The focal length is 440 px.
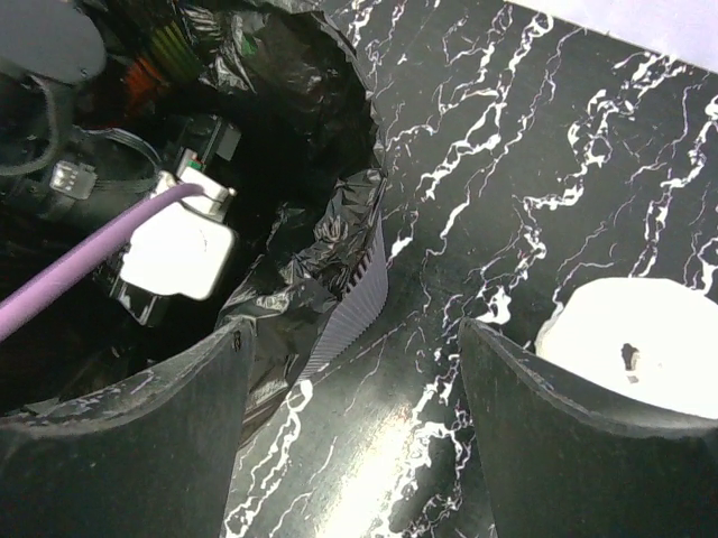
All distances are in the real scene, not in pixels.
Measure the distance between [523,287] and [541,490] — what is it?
0.40m

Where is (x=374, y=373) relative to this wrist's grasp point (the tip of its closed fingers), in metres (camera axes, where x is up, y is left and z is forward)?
(-0.086, -0.013, 0.313)

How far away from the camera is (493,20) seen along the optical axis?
543 millimetres

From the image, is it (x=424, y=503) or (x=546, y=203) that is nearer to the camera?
(x=424, y=503)

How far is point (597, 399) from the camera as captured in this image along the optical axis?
3.13 inches

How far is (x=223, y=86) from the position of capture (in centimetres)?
28.1

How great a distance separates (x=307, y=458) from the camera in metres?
0.45

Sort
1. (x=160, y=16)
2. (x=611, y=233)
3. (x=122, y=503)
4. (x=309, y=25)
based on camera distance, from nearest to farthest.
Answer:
1. (x=122, y=503)
2. (x=309, y=25)
3. (x=160, y=16)
4. (x=611, y=233)

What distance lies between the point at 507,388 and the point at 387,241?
0.40 m

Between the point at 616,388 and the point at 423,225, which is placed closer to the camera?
the point at 616,388

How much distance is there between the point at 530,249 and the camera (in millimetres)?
469

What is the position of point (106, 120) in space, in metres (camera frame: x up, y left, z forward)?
(0.106, 0.177, 0.299)

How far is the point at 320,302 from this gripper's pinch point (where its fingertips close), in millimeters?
34

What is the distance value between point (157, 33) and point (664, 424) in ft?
1.09

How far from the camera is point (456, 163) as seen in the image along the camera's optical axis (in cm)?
50.5

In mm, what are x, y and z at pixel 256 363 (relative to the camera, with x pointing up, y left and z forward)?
(-36, 43, 177)

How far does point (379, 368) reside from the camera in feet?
1.52

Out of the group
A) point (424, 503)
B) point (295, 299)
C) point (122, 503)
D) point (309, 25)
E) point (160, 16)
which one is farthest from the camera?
point (424, 503)

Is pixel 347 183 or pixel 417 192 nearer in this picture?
pixel 347 183

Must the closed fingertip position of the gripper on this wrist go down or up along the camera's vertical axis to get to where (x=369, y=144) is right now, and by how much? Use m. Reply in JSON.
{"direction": "up", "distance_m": 0.076}

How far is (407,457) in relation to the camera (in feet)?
1.44

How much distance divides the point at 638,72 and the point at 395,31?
0.29 metres

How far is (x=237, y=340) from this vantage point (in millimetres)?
126

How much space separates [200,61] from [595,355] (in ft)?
1.18

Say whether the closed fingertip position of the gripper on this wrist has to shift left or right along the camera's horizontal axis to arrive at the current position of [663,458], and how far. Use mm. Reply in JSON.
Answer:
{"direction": "right", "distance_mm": 36}

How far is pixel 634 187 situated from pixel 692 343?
0.21 metres

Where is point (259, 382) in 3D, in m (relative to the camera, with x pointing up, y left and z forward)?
(-0.046, 0.043, 0.184)
